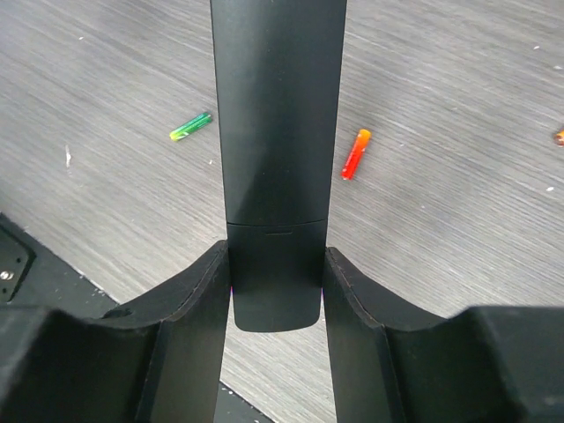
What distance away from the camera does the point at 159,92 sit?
337 mm

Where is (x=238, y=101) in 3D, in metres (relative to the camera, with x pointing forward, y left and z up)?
(0.106, 0.014, 0.034)

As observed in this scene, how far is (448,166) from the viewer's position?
0.27 meters

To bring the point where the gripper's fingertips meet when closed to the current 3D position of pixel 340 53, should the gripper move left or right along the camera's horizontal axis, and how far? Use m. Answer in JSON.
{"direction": "right", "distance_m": 0.020}

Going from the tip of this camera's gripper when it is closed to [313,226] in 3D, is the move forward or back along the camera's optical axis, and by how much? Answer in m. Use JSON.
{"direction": "back", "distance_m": 0.021}

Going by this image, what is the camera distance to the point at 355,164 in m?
0.28

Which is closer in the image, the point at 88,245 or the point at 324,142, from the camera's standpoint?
the point at 324,142

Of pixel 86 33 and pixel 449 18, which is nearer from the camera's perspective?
pixel 449 18

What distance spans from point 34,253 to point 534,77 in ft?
1.64

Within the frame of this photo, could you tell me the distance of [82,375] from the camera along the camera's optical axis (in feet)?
0.14

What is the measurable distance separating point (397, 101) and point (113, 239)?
0.990 ft

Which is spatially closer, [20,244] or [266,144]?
[266,144]

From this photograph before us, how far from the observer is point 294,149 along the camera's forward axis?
112 mm

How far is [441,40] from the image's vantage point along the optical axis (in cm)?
27.4

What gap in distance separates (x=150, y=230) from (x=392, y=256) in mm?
230

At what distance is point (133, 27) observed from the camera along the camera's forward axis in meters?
0.34

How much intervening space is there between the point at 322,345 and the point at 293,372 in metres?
0.04

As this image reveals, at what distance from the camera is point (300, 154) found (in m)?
0.11

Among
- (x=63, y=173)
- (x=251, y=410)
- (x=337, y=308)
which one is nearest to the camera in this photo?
(x=337, y=308)

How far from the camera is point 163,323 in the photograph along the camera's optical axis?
0.214 feet

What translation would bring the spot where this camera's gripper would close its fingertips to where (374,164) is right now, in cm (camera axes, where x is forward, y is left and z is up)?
(13.8, -7.8, 5.7)

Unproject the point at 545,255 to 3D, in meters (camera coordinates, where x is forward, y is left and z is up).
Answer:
(0.257, -0.198, -0.033)

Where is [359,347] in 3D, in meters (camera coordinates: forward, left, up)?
(0.079, -0.017, -0.031)

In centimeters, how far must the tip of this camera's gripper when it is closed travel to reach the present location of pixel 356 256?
15.8

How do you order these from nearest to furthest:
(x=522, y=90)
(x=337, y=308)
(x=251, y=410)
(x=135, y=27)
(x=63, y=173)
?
(x=337, y=308)
(x=522, y=90)
(x=251, y=410)
(x=135, y=27)
(x=63, y=173)

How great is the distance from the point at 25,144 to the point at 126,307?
0.40 metres

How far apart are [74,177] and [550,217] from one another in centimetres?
43.8
